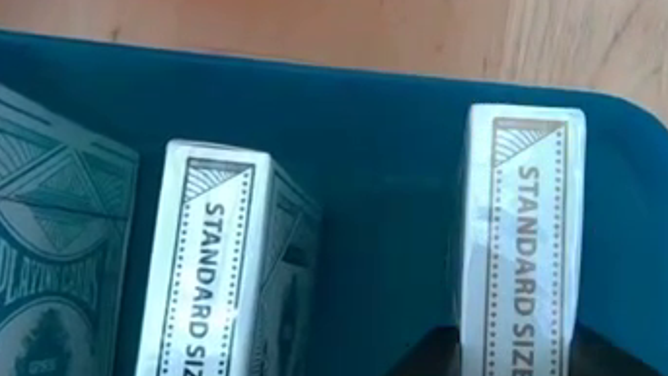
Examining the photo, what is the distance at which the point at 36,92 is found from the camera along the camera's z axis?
5.64 inches

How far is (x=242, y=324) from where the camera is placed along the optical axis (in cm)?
11.2

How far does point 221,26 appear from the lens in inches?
7.69

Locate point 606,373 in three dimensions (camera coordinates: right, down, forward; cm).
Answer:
(3.6, 2.4, 7.7)

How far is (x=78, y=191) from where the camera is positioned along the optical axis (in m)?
0.162

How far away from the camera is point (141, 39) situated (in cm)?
19.9

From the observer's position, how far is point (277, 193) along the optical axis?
0.396 feet

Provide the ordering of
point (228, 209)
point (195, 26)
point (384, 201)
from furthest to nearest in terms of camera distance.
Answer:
point (195, 26) → point (384, 201) → point (228, 209)

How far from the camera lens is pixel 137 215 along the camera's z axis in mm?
189

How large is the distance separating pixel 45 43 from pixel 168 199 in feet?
0.126

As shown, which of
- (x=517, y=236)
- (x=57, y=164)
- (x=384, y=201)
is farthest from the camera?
(x=384, y=201)

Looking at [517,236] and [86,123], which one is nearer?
[517,236]

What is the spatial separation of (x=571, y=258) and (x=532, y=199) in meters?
0.011

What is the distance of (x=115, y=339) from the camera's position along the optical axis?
181mm

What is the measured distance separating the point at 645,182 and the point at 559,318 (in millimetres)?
34

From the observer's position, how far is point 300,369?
16.2cm

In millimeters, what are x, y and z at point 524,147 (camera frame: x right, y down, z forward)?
(30, -6, 96)

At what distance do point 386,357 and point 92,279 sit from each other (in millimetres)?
77

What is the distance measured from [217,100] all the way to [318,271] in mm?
57

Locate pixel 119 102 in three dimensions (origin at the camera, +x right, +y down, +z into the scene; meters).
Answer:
(-0.045, -0.018, 0.149)

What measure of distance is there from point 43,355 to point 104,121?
0.055 m

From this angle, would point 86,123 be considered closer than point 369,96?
No
